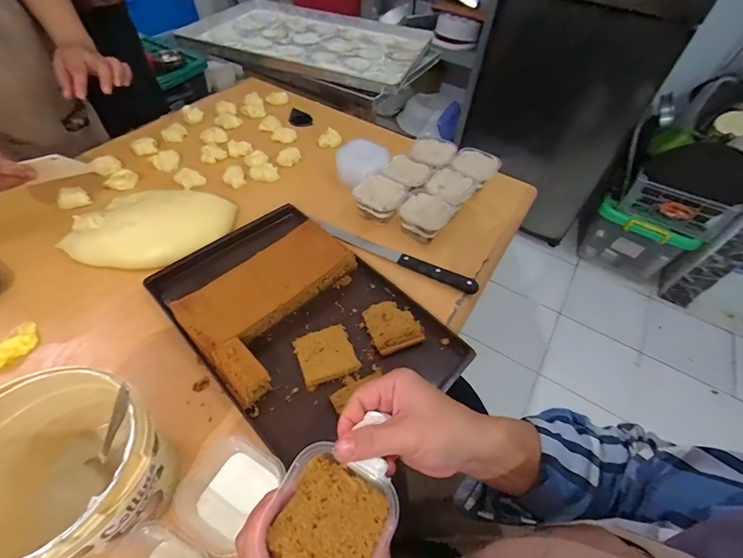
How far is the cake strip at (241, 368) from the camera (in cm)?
38.6
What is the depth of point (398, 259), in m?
0.518
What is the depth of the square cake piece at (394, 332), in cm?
45.1
